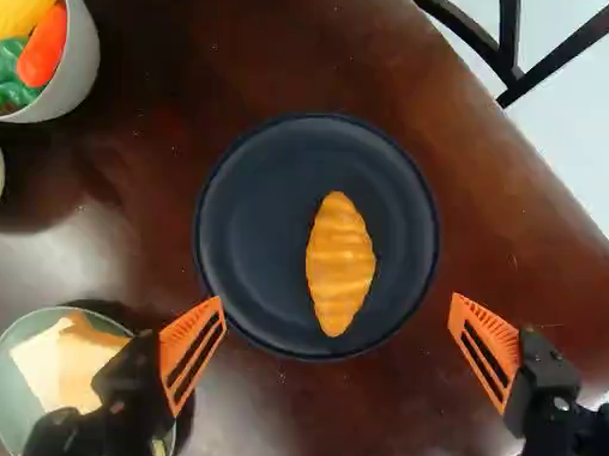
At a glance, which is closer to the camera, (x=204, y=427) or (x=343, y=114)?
(x=343, y=114)

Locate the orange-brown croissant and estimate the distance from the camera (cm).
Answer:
(339,262), 26.2 cm

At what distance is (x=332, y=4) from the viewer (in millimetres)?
306

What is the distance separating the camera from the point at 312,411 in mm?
320

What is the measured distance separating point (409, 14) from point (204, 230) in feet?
1.01

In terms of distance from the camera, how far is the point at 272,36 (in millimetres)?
320

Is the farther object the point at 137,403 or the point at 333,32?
the point at 333,32

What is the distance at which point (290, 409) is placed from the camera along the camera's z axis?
32.4 centimetres

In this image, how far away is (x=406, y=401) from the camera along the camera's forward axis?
0.981ft

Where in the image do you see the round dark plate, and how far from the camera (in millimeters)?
[254, 235], 322 millimeters

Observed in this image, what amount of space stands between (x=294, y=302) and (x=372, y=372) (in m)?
0.12

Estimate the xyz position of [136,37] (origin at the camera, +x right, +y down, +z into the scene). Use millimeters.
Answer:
(-185, -211, 349)

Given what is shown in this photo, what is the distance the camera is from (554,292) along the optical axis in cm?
26.9

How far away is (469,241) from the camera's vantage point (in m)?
0.28

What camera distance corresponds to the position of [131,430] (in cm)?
10.0

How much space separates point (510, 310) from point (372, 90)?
0.28 m

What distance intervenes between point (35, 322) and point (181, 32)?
0.38 m

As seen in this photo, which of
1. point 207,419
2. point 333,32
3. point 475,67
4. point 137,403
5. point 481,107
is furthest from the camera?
point 475,67

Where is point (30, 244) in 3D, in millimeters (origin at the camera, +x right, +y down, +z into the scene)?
(-334, 22, 382)
